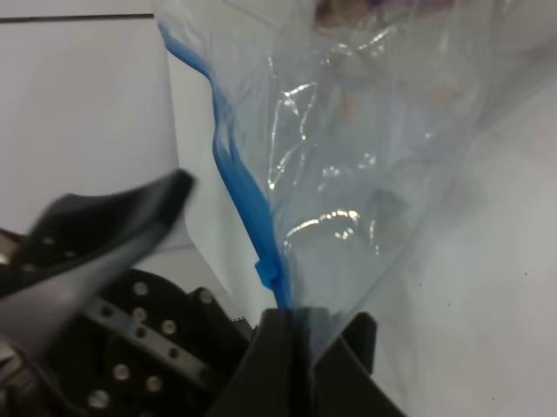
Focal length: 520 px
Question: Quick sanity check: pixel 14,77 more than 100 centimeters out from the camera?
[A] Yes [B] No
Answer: B

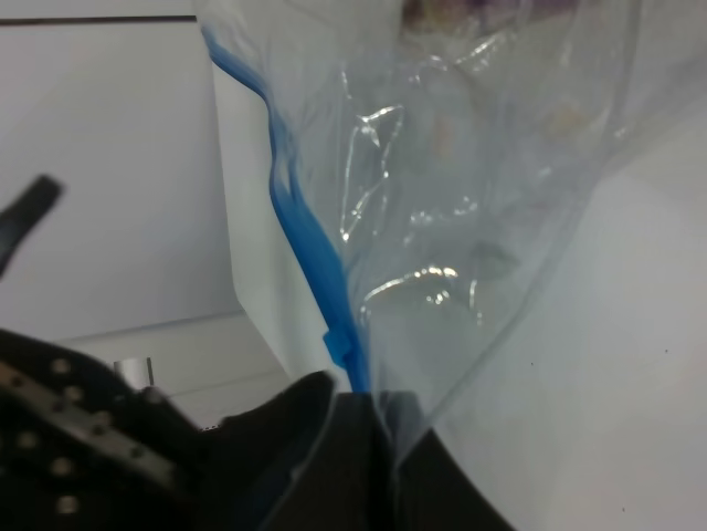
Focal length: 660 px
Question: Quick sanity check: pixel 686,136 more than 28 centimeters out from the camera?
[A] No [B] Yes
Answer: A

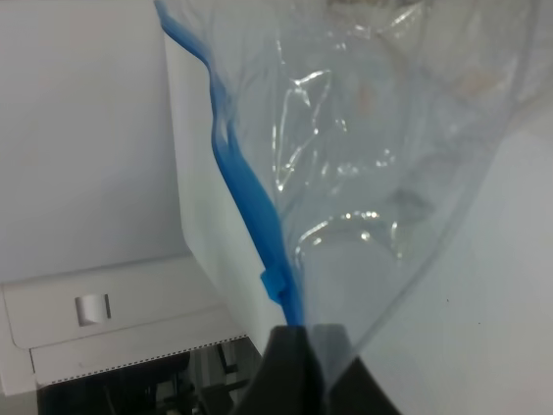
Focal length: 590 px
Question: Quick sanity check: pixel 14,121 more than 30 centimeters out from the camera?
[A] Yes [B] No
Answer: A

